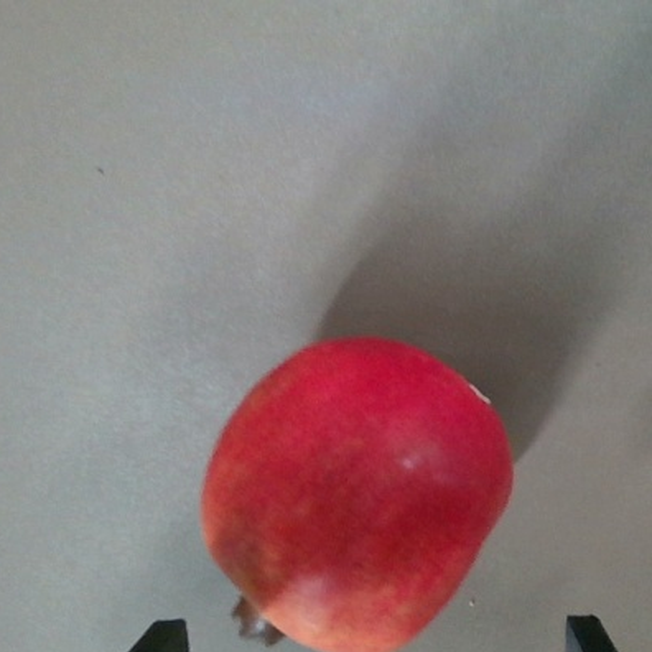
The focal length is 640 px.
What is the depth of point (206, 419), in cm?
20.1
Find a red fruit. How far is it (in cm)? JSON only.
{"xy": [359, 478], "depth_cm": 13.6}
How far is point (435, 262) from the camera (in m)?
0.179
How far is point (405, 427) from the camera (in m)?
0.139
